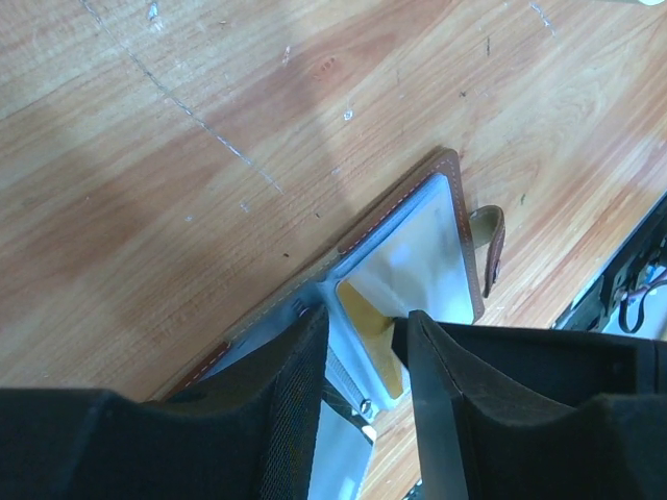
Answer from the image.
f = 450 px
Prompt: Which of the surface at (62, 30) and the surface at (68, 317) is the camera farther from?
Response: the surface at (68, 317)

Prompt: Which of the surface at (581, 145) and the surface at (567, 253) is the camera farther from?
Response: the surface at (567, 253)

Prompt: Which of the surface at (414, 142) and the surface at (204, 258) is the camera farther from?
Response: the surface at (414, 142)

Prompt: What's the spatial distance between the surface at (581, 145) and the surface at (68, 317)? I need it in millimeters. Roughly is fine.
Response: approximately 246mm

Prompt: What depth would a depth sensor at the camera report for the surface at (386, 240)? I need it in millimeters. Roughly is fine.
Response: approximately 160mm

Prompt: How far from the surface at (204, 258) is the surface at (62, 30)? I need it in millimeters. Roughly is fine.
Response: approximately 58mm

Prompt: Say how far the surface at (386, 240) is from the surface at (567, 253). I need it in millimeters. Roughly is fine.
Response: approximately 191mm

